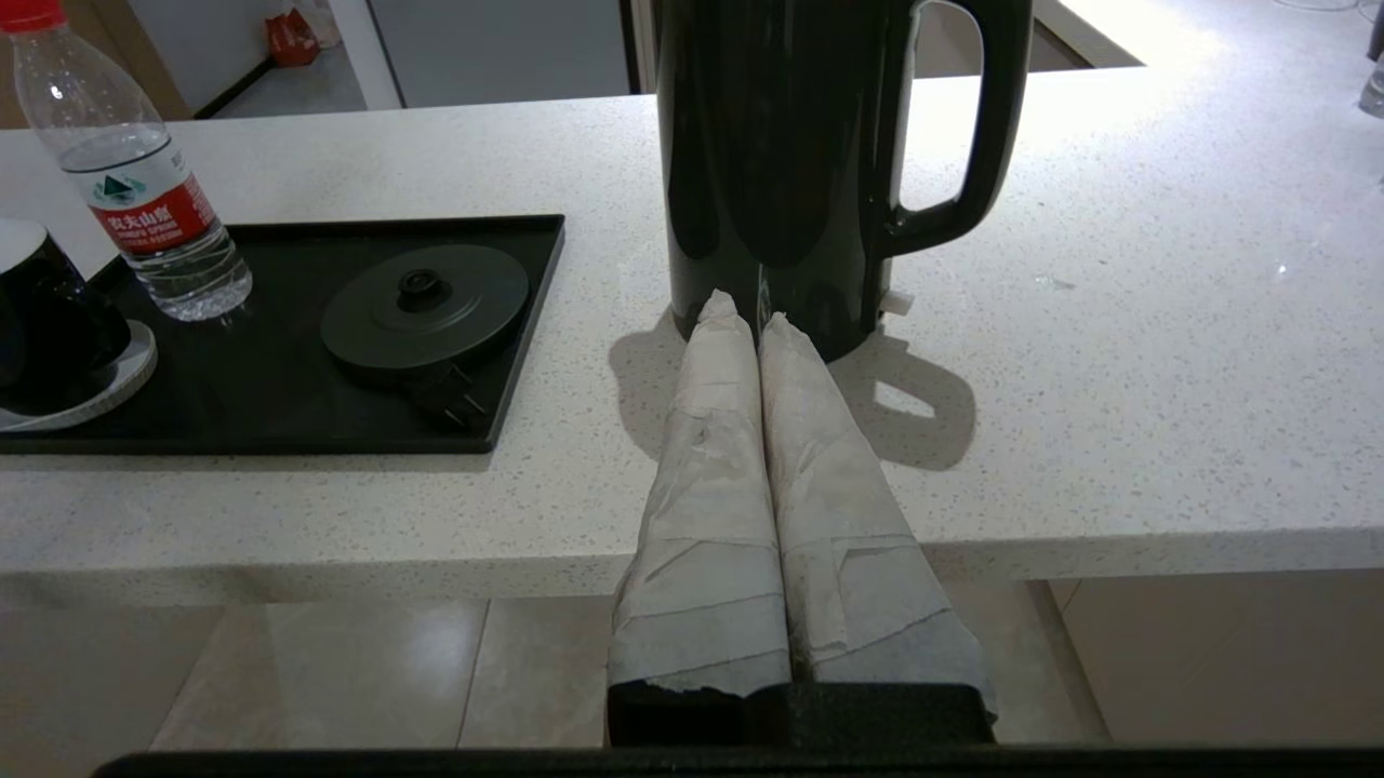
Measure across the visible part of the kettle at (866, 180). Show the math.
Physical size ≈ 17.4 cm
Opposite edges: (662, 180), (1005, 180)
Size in the image = 1005 - 662 = 343 px
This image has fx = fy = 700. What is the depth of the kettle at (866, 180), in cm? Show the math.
Depth = focal length × physical size / size in the image = 700 × 17.4 / 343 = 35.5 cm
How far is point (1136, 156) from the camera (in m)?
0.59
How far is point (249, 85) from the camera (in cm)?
332.8
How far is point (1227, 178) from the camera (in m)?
0.56
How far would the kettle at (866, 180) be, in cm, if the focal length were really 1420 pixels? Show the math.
Depth = focal length × physical size / size in the image = 1420 × 17.4 / 343 = 72.0 cm
